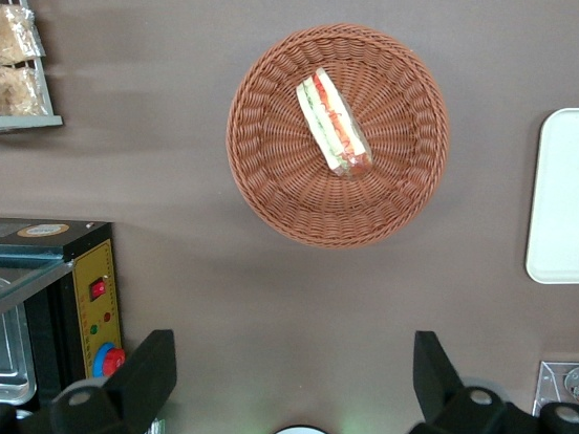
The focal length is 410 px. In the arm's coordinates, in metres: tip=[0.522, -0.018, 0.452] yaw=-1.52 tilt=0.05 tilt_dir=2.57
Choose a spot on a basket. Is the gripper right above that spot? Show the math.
Basket: pixel (321, 209)
Where the gripper would land: (327, 179)
Error right in the image ≈ -0.009 m
Error up in the image ≈ -0.045 m
Image right, in the arm's axes = (cos(yaw), sin(yaw)) = (cos(-1.52), sin(-1.52)) = (0.051, -0.999)
Image up, in the arm's axes = (-sin(yaw), cos(yaw)) = (0.999, 0.051)
Move = error right × image right + error up × image up = -0.009 × (0.051, -0.999) + (-0.045) × (0.999, 0.051) = (-0.045, 0.007) m
Target = tip + move = (0.522, -0.018) + (-0.045, 0.007) = (0.477, -0.011) m
Length of the move = √((-0.045)² + 0.007²) = 0.046 m
Lined up (within 0.02 m)? 0.046 ≥ 0.02, so no
